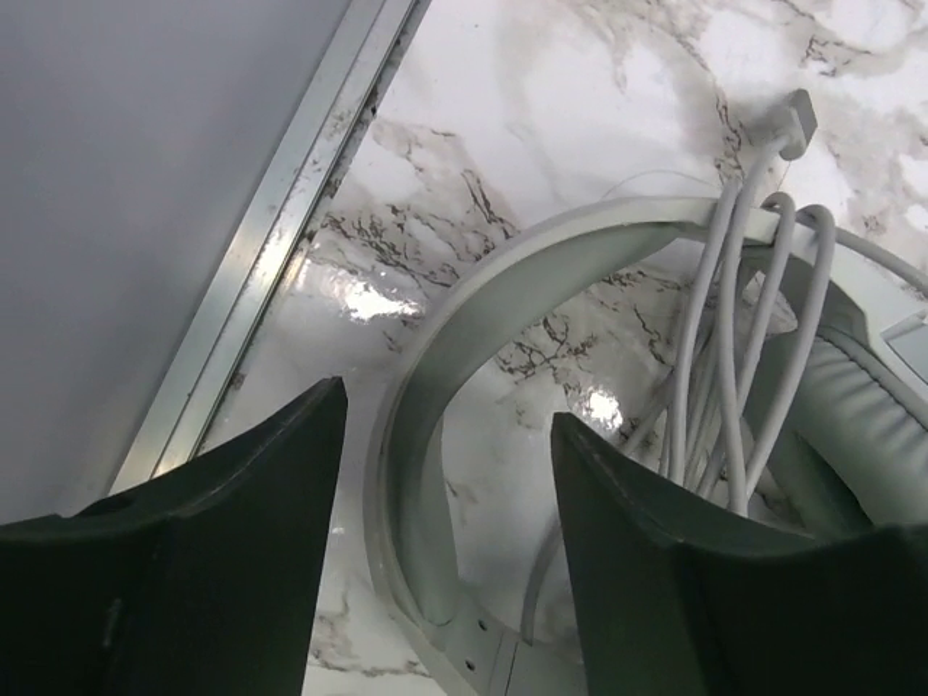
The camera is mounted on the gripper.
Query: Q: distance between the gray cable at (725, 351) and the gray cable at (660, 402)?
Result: 7.8 centimetres
